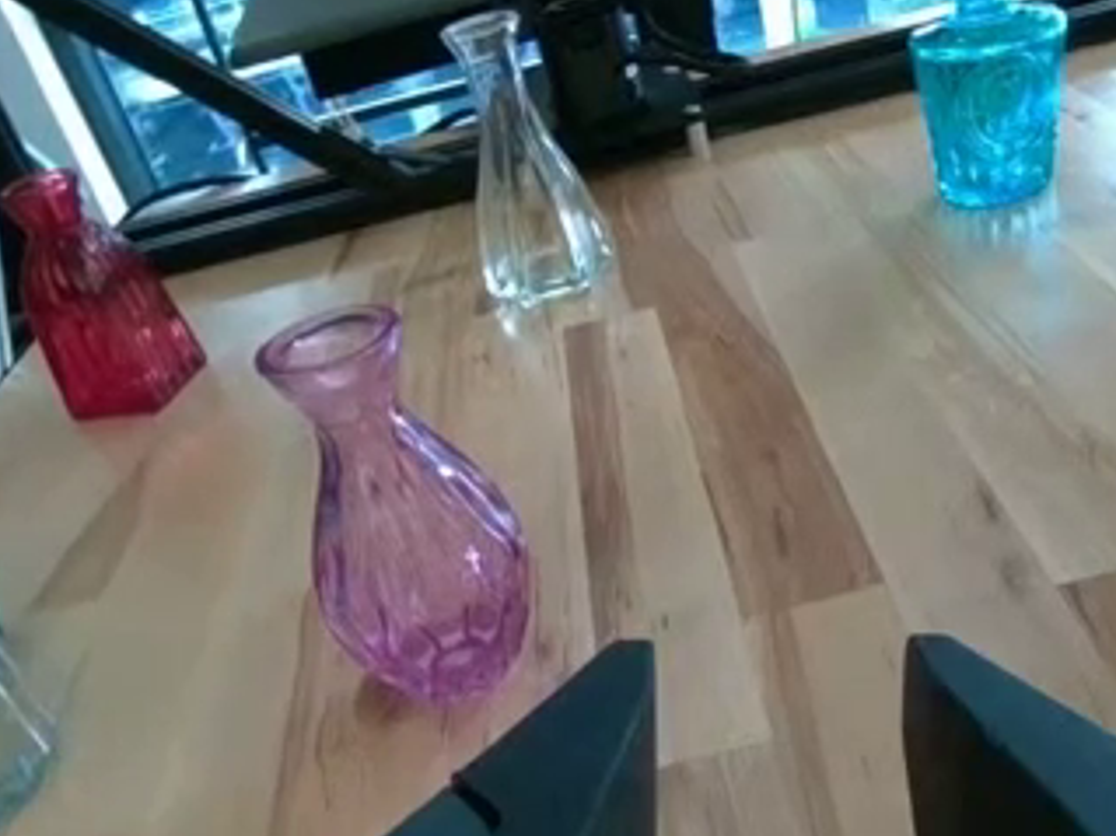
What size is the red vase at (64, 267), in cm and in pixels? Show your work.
Real size ≈ 11.9 cm
Edge pixels: (11, 183), (155, 411)
Size in pixels = √((155 − 11)² + (411 − 183)²) = 270 px
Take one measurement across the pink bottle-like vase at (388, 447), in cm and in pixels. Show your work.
Real size ≈ 11.2 cm
Edge pixels: (351, 310), (457, 702)
Size in pixels = √((457 − 351)² + (702 − 310)²) = 406 px
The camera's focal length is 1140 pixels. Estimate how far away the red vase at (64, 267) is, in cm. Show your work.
Depth = focal length × real size ÷ size in pixels = 1140 × 11.9 ÷ 270 = 50.2 cm
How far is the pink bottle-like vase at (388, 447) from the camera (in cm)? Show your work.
Depth = focal length × real size ÷ size in pixels = 1140 × 11.2 ÷ 406 = 31.4 cm
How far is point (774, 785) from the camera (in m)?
0.284
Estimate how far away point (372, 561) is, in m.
0.304
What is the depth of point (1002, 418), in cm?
39.6
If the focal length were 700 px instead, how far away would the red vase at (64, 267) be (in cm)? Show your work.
Depth = focal length × real size ÷ size in pixels = 700 × 11.9 ÷ 270 = 30.9 cm
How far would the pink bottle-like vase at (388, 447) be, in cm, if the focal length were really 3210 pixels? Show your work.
Depth = focal length × real size ÷ size in pixels = 3210 × 11.2 ÷ 406 = 88.6 cm
